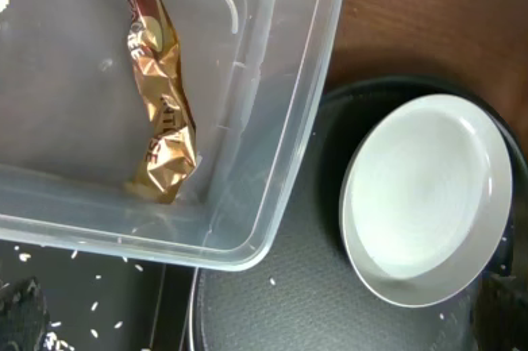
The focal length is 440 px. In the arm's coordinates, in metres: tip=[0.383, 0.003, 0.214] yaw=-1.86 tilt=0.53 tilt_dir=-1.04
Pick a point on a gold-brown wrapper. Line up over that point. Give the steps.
Gold-brown wrapper: pixel (168, 165)
Spot straight below the gripper: (146, 173)
Offset right in the picture ≈ 0.013 m
Offset up in the picture ≈ 0.005 m
Picture right, in the arm's axes = (cos(yaw), sin(yaw)) = (cos(-1.86), sin(-1.86)) = (-0.285, -0.958)
Picture up, in the arm's axes = (-sin(yaw), cos(yaw)) = (0.958, -0.285)
Move = offset right × picture right + offset up × picture up = 0.013 × (-0.285, -0.958) + 0.005 × (0.958, -0.285) = (0.001, -0.014) m
Goal = tip + move = (0.383, 0.003) + (0.001, -0.014) = (0.384, -0.011) m
Distance to move = √(0.001² + (-0.014)²) = 0.014 m
Lined up to begin with (within 0.02 m)? 0.014 < 0.02, so yes
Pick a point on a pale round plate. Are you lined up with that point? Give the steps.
Pale round plate: pixel (426, 197)
Spot straight below the gripper: (146, 173)
Offset right in the picture ≈ 0.251 m
Offset up in the picture ≈ -0.037 m
Picture right, in the arm's axes = (cos(yaw), sin(yaw)) = (cos(-1.86), sin(-1.86)) = (-0.285, -0.958)
Picture up, in the arm's axes = (-sin(yaw), cos(yaw)) = (0.958, -0.285)
Move = offset right × picture right + offset up × picture up = 0.251 × (-0.285, -0.958) + (-0.037) × (0.958, -0.285) = (-0.107, -0.230) m
Goal = tip + move = (0.383, 0.003) + (-0.107, -0.230) = (0.276, -0.227) m
Distance to move = √((-0.107)² + (-0.230)²) = 0.254 m
Lined up (within 0.02 m)? 0.254 ≥ 0.02, so no
